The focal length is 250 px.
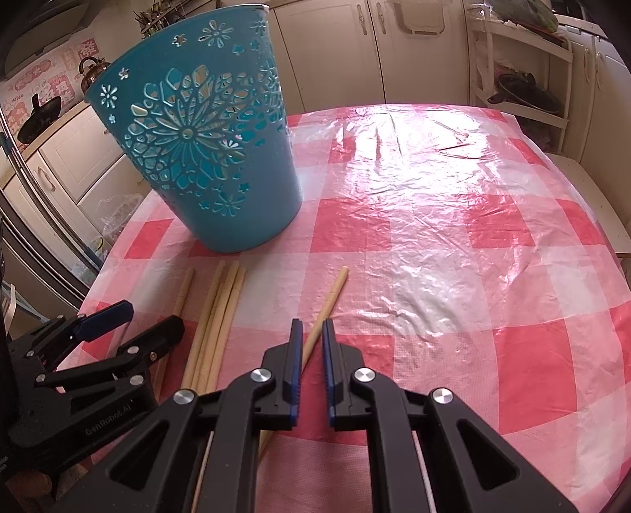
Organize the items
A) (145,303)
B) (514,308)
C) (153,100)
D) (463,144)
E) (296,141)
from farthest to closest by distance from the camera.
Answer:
(296,141)
(463,144)
(145,303)
(514,308)
(153,100)

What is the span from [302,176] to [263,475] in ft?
0.764

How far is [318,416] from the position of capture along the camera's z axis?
100mm

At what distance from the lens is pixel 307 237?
0.178m

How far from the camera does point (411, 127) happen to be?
252 mm

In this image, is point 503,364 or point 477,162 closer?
point 503,364

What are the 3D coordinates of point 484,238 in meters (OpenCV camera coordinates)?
(0.114, -0.013, 0.140)

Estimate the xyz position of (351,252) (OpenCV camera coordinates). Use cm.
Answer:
(2.3, -0.3, 16.0)

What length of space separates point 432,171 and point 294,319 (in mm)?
171

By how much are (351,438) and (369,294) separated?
0.257 ft

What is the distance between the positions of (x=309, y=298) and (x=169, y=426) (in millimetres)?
105

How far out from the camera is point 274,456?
0.089m

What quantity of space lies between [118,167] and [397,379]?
1303mm

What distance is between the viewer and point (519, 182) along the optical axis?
0.163 meters

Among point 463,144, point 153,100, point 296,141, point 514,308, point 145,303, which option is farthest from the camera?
point 296,141

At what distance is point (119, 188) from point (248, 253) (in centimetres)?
114.6

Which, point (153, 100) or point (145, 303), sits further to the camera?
point (145, 303)

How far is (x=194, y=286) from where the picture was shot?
0.173 meters

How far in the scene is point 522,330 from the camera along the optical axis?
95 mm

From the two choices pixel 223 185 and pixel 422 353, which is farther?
pixel 223 185

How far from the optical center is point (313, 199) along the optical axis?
8.01 inches

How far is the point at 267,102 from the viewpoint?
0.124 metres

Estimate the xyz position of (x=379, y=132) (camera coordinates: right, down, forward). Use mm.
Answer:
(74, -143, 256)
